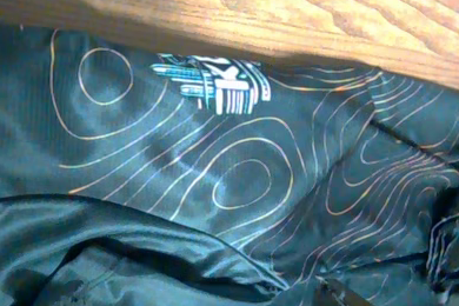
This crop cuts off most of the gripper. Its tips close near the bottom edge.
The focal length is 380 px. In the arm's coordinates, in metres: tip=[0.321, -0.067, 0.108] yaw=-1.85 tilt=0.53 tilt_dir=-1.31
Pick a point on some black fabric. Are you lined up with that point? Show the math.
Black fabric: pixel (185, 181)
Spot straight below the gripper: (103, 193)
Offset right in the picture ~ 0.042 m
Offset up in the picture ~ 0.004 m
Picture right, in the arm's axes = (cos(yaw), sin(yaw)) = (cos(-1.85), sin(-1.85)) = (-0.276, -0.961)
Picture up, in the arm's axes = (-sin(yaw), cos(yaw)) = (0.961, -0.276)
Move = offset right * picture right + offset up * picture up = 0.042 * (-0.276, -0.961) + 0.004 * (0.961, -0.276) = (-0.008, -0.041) m
New position = tip + move = (0.321, -0.067) + (-0.008, -0.041) = (0.313, -0.108) m
Length of the move = sqrt((-0.008)**2 + (-0.041)**2) = 0.042 m
Lined up (within 0.02 m)? 0.042 >= 0.02, so no
